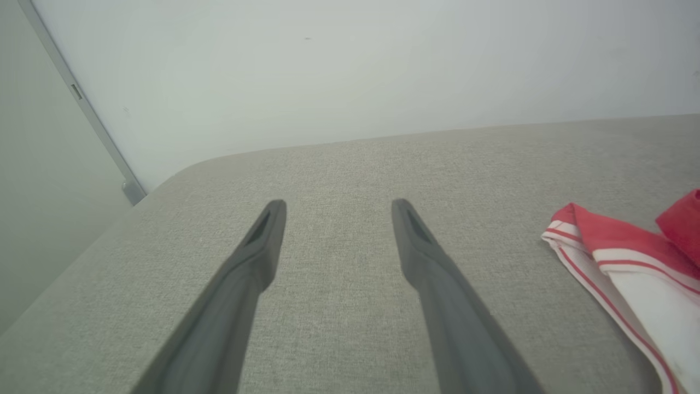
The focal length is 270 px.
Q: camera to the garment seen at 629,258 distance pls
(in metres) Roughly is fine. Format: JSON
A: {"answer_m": 0.17}
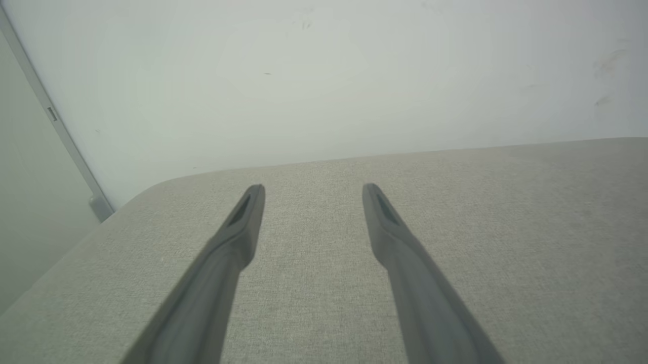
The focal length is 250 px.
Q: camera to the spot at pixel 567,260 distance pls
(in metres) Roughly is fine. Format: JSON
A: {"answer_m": 0.23}
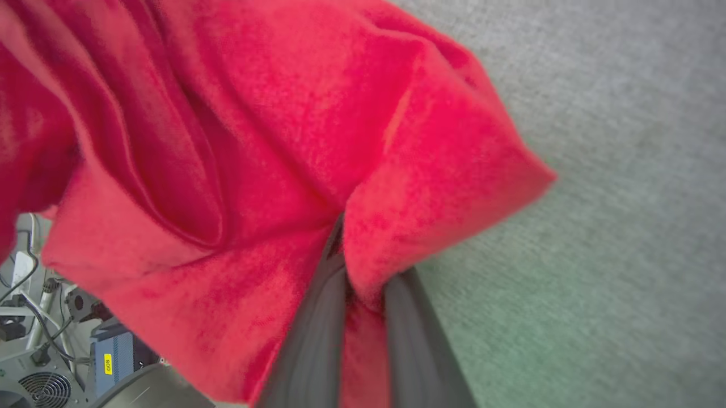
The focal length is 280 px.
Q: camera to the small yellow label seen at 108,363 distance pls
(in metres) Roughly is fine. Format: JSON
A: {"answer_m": 0.38}
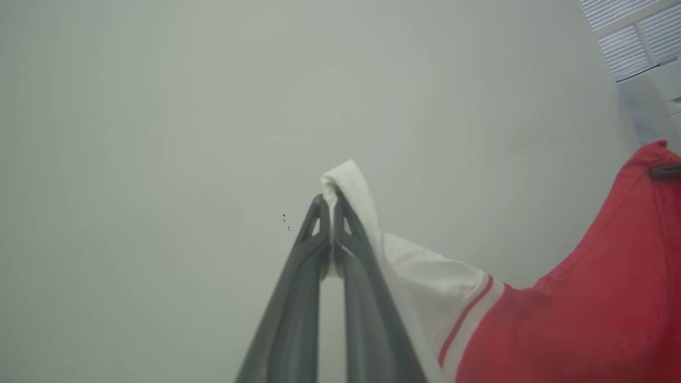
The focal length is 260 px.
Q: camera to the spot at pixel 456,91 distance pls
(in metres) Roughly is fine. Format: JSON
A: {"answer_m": 0.51}
